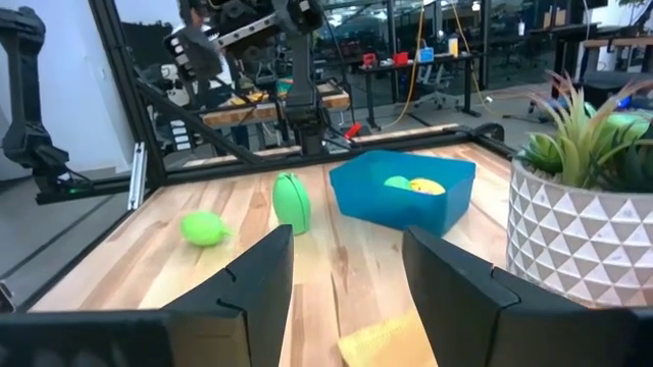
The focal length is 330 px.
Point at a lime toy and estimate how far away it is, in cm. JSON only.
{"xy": [205, 230], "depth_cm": 46.4}
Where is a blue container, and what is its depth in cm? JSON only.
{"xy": [398, 208], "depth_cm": 43.3}
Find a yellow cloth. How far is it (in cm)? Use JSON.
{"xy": [391, 345], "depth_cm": 27.6}
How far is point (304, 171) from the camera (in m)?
0.73
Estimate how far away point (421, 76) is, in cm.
469.7
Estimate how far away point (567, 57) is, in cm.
359.0
